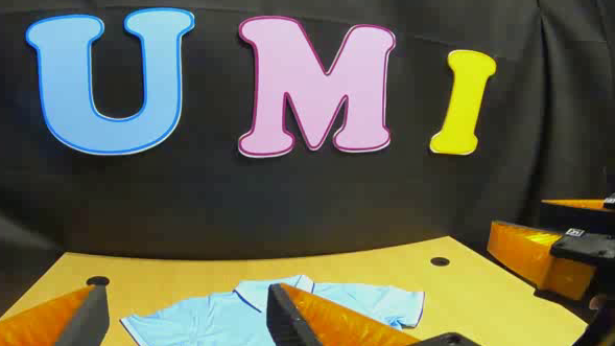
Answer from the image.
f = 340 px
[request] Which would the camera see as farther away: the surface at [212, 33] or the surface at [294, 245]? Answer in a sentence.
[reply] For the surface at [212, 33] versus the surface at [294, 245], the deeper object is the surface at [294, 245].
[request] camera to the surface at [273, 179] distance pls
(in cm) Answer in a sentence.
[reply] In camera coordinates, the surface at [273, 179] has a depth of 69.3 cm.
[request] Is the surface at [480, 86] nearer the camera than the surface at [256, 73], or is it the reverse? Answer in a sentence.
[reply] Measured from the camera, the closer of the surface at [480, 86] and the surface at [256, 73] is the surface at [256, 73].
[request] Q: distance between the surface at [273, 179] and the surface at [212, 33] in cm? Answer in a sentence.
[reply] The vector from the surface at [273, 179] to the surface at [212, 33] has a length of 34.6 cm.
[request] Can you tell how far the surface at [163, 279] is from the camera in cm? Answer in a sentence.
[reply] The camera is separated from the surface at [163, 279] by 65.4 cm.
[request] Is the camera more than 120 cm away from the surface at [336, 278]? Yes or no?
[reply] No
